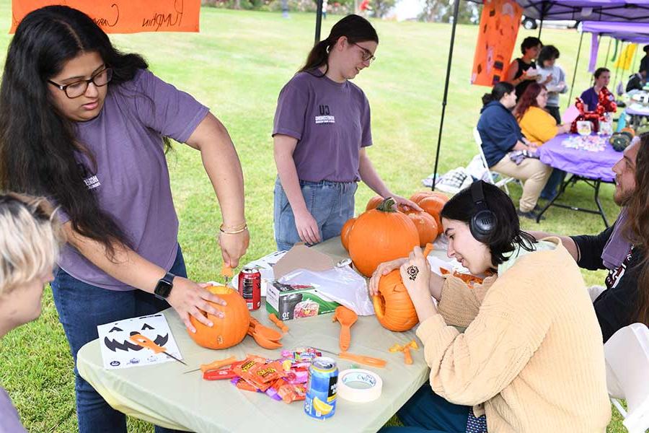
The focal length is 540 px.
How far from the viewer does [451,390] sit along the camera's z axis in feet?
5.44

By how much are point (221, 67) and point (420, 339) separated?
14.5 meters

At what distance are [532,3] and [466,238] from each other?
681 centimetres

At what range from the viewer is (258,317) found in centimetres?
204

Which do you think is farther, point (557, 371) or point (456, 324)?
point (456, 324)

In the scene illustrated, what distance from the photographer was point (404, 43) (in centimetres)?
2358

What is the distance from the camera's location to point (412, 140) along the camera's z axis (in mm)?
11586

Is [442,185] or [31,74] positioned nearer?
[31,74]

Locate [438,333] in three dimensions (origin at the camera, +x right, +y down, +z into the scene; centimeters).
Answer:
(37, 38, 177)

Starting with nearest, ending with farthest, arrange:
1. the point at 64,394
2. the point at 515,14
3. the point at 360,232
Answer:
the point at 360,232
the point at 64,394
the point at 515,14

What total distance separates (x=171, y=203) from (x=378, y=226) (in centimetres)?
93

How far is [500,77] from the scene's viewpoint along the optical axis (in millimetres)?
6285

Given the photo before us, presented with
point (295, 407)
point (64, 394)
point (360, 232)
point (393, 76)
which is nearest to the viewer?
point (295, 407)

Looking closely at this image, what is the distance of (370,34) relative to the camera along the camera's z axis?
9.50 feet

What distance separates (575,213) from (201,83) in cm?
956

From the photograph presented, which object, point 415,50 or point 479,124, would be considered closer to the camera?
point 479,124

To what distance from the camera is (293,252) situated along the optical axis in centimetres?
245

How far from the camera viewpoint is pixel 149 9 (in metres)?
2.76

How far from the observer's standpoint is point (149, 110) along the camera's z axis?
190 centimetres

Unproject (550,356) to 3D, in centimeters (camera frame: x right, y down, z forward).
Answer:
(68, 42, 164)

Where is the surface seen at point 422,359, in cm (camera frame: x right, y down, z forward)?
(33, 49, 185)

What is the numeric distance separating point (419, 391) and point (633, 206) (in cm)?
118

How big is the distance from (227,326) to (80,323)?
0.61 meters
